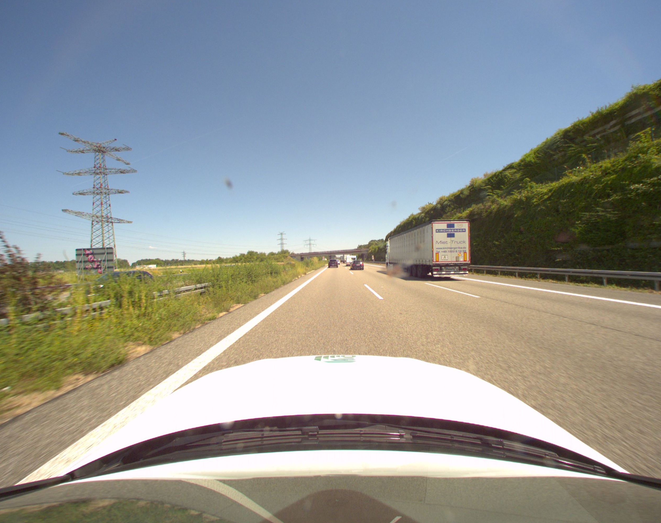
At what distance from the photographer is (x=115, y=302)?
5.54 metres

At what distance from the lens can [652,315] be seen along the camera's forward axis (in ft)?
20.7

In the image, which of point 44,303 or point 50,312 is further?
point 44,303

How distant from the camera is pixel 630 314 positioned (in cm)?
636

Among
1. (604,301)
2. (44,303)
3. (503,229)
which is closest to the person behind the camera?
(44,303)

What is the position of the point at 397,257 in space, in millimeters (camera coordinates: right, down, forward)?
(7001, -438, 26590)

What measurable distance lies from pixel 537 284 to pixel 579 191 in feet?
30.1

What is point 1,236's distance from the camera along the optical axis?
4.00 m

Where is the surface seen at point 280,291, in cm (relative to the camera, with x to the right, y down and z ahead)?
(-252, 147, 1289)

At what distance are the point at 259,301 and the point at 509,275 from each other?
1952 cm

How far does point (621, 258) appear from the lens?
13823 mm

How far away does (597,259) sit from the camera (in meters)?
15.2

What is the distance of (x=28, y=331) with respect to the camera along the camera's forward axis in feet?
12.4

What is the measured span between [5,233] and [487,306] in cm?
1082

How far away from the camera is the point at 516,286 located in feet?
42.6

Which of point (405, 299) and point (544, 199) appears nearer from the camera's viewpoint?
point (405, 299)

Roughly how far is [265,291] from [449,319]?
8.50 meters

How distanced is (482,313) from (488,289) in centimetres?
588

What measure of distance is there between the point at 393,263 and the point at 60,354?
93.6 ft

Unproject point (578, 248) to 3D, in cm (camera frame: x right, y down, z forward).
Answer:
(1652, -88, 1691)

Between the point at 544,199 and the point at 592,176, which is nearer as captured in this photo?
the point at 592,176

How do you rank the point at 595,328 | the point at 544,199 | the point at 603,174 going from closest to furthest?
1. the point at 595,328
2. the point at 603,174
3. the point at 544,199

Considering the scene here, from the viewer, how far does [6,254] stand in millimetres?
4264
